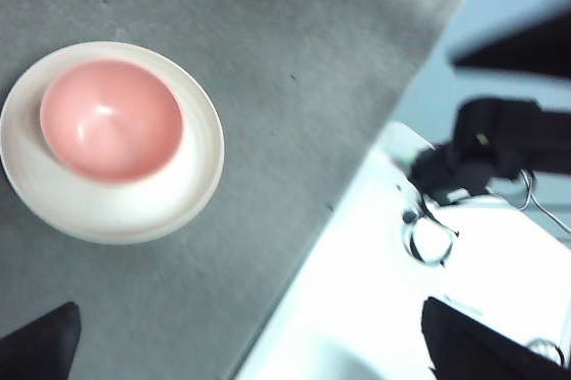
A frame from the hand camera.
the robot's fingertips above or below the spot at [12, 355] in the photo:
Above.
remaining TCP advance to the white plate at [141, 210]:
31.2 cm.
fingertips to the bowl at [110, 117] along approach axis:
35.3 cm.
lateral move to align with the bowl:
14.2 cm to the left.
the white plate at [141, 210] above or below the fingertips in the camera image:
Above.
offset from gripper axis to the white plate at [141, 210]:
10.9 cm to the left and 9.4 cm down.
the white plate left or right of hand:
Left.
